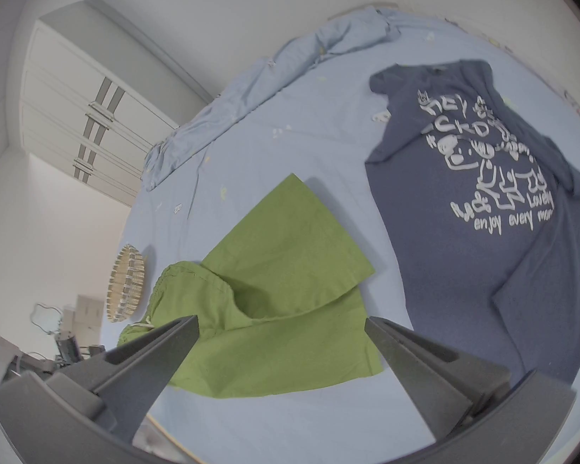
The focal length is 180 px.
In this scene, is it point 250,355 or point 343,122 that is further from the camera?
point 343,122

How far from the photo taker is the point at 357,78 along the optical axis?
34.4 centimetres

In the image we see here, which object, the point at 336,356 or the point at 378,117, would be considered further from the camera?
the point at 378,117

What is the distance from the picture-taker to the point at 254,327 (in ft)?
0.711

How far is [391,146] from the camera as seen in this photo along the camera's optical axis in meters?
0.228

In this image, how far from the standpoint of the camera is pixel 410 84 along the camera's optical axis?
221mm

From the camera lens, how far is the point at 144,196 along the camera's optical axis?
0.907m

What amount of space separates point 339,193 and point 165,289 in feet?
1.316

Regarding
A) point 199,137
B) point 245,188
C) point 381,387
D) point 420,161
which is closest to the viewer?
point 381,387

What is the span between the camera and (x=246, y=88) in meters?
0.526

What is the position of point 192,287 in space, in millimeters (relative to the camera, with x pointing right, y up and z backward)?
(-173, -99, -295)

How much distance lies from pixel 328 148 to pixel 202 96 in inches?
65.69

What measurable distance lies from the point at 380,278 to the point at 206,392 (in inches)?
11.64

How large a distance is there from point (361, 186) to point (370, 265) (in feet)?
0.376

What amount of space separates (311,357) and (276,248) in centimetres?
14.3

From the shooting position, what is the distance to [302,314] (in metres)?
0.201

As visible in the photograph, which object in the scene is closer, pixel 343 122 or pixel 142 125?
pixel 343 122

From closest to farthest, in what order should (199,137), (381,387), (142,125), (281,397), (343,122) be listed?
1. (381,387)
2. (281,397)
3. (343,122)
4. (199,137)
5. (142,125)

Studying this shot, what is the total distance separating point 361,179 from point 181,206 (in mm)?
516

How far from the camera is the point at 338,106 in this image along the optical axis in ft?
1.088

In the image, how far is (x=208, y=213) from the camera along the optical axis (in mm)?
410

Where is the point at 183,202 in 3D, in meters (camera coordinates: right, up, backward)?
(-0.335, 0.094, -0.518)

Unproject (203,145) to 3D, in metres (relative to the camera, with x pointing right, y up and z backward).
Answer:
(-0.334, 0.341, -0.629)
